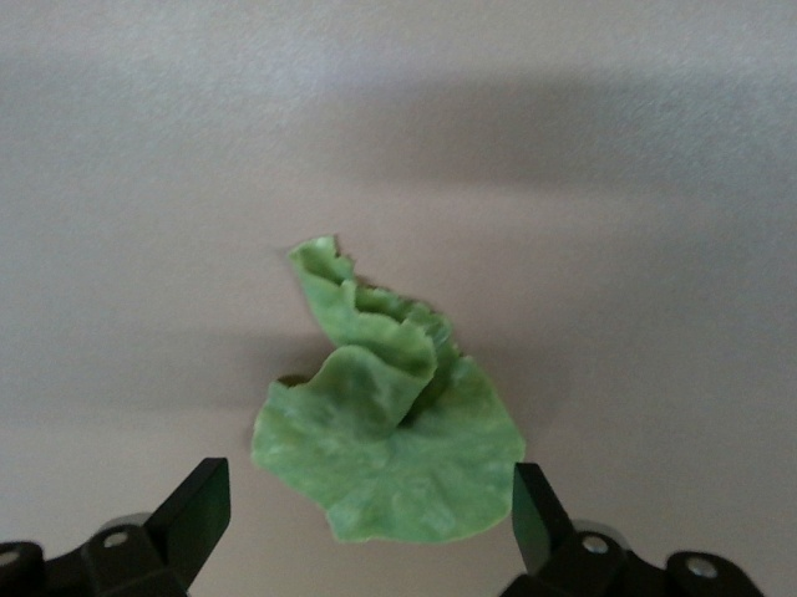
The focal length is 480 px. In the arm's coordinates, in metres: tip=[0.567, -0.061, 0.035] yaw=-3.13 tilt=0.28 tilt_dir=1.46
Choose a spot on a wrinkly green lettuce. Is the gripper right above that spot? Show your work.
Wrinkly green lettuce: at (400, 438)
Going straight down, the gripper lands at: (378, 434)
Offset right in the picture ≈ 0.008 m
Offset up in the picture ≈ -0.004 m
Picture right, in the arm's axes = (cos(yaw), sin(yaw)) = (cos(-3.13), sin(-3.13)) = (-1.000, -0.012)
Picture up, in the arm's axes = (-sin(yaw), cos(yaw)) = (0.012, -1.000)
Move = offset right × picture right + offset up × picture up = 0.008 × (-1.000, -0.012) + (-0.004) × (0.012, -1.000) = (-0.008, 0.004) m
Target = tip + move = (0.567, -0.061) + (-0.008, 0.004) = (0.559, -0.057) m
Distance to move = √((-0.008)² + 0.004²) = 0.009 m
Lined up (within 0.02 m)? 0.009 < 0.02, so yes
